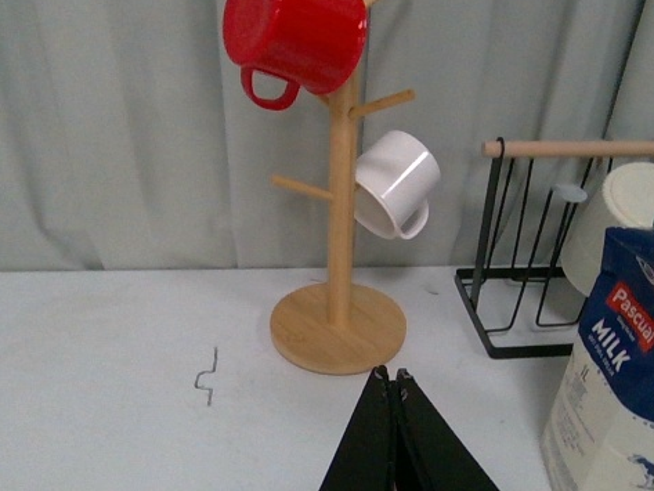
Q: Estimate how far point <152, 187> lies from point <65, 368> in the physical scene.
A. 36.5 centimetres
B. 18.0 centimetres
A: B. 18.0 centimetres
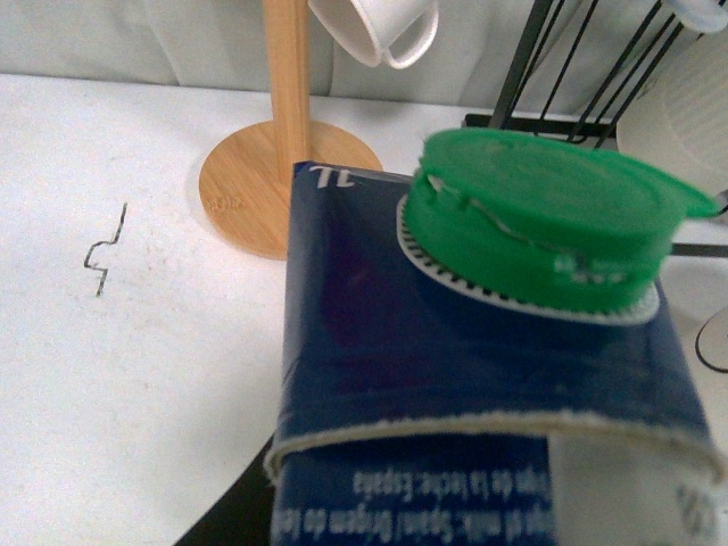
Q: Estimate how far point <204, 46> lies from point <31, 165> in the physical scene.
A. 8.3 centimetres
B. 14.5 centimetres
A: B. 14.5 centimetres
